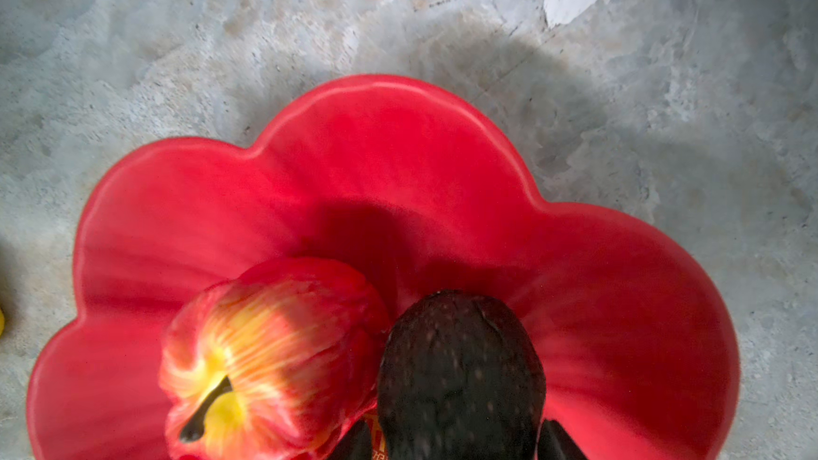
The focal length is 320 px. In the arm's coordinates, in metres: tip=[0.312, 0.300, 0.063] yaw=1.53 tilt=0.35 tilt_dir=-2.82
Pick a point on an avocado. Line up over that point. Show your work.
Avocado: at (461, 380)
Spot straight below the gripper: (449, 438)
Gap right in the image ≈ 0.004 m
Gap up in the image ≈ 0.020 m
Image right, in the arm's axes = (cos(yaw), sin(yaw)) = (cos(1.53), sin(1.53)) = (0.041, 0.999)
Image up, in the arm's axes = (-sin(yaw), cos(yaw)) = (-0.999, 0.041)
Move = gap right * image right + gap up * image up = 0.004 * (0.041, 0.999) + 0.020 * (-0.999, 0.041) = (-0.020, 0.005) m
New position = tip + move = (0.312, 0.300) + (-0.020, 0.005) = (0.292, 0.305) m
Distance to move = sqrt((-0.020)^2 + 0.005^2) = 0.021 m
Lined up before the move (within 0.02 m)? 0.021 >= 0.02, so no
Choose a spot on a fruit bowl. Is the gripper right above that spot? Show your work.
Fruit bowl: at (382, 179)
Spot straight below the gripper: (449, 438)
Gap right in the image ≈ -0.025 m
Gap up in the image ≈ 0.072 m
Image right, in the arm's axes = (cos(yaw), sin(yaw)) = (cos(1.53), sin(1.53)) = (0.041, 0.999)
Image up, in the arm's axes = (-sin(yaw), cos(yaw)) = (-0.999, 0.041)
Move = gap right * image right + gap up * image up = -0.025 * (0.041, 0.999) + 0.072 * (-0.999, 0.041) = (-0.073, -0.022) m
New position = tip + move = (0.312, 0.300) + (-0.073, -0.022) = (0.239, 0.278) m
Distance to move = sqrt((-0.073)^2 + (-0.022)^2) = 0.076 m
Lined up (within 0.02 m)? 0.076 >= 0.02, so no
